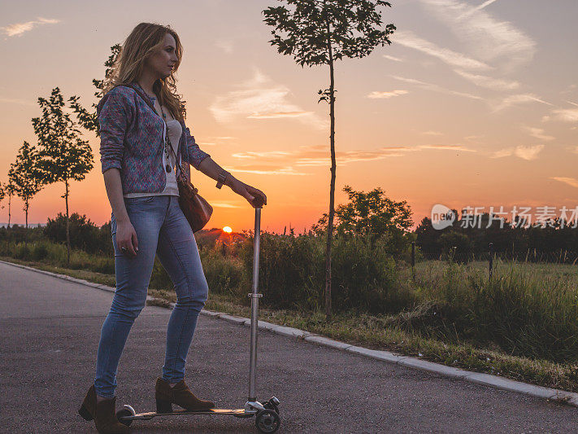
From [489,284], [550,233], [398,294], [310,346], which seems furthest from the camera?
[550,233]

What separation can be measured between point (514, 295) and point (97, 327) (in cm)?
539

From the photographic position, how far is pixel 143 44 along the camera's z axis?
3.26 meters

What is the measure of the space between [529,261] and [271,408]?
6.39 metres

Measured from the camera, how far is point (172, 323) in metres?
3.34

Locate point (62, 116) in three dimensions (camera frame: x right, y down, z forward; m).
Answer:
(-8.59, -3.78, 21.94)

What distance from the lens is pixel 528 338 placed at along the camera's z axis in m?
6.89

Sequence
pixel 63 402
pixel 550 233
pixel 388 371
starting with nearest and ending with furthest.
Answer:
pixel 63 402 < pixel 388 371 < pixel 550 233

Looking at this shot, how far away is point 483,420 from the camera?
3.61 m

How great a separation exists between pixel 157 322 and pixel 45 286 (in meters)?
7.61

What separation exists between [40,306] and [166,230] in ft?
25.1

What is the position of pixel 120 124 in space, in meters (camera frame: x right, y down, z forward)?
(-0.90, -0.49, 3.09)

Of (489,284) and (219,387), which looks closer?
(219,387)

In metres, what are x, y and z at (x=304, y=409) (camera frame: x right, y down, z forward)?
(0.10, 1.25, 3.78)

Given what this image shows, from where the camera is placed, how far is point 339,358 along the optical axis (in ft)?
17.8

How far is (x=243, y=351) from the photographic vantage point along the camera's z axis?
5779mm

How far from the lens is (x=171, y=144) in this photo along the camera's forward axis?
336 centimetres

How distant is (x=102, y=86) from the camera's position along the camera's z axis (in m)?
3.40

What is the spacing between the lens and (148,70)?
333 centimetres

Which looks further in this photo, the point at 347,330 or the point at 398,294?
the point at 398,294

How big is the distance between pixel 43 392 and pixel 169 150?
2130 millimetres

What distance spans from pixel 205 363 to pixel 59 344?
2009 millimetres

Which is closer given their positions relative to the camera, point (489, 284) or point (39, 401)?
point (39, 401)
